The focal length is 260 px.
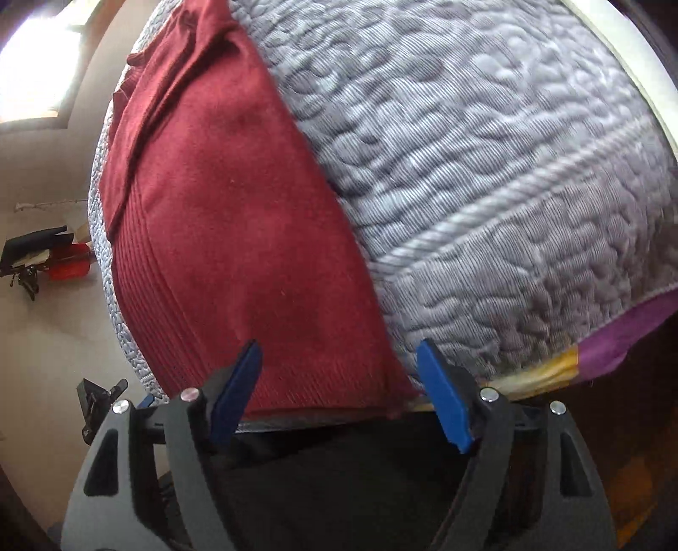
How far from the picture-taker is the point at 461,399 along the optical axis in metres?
0.074

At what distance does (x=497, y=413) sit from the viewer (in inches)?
2.46

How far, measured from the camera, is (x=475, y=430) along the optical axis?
0.204 feet

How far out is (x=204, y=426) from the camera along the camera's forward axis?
0.211 ft

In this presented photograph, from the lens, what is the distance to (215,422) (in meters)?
0.068

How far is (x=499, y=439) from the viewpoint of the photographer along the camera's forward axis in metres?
0.052

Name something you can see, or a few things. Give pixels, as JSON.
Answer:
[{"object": "quilt", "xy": [487, 170]}]

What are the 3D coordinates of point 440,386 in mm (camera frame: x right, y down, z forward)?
(41, 44, 91)

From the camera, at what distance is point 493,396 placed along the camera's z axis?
72 mm

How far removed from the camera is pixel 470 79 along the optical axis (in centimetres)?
8.7
